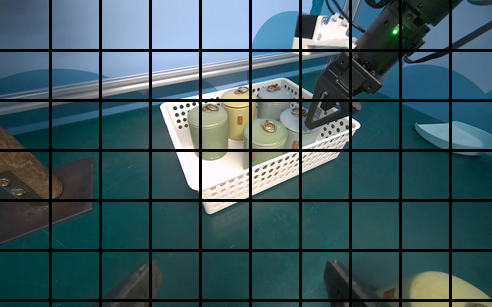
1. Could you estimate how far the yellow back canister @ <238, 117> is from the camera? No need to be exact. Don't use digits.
thirty-eight centimetres
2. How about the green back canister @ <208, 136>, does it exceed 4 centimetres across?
yes
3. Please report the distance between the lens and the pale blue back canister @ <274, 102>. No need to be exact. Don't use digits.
thirty-seven centimetres
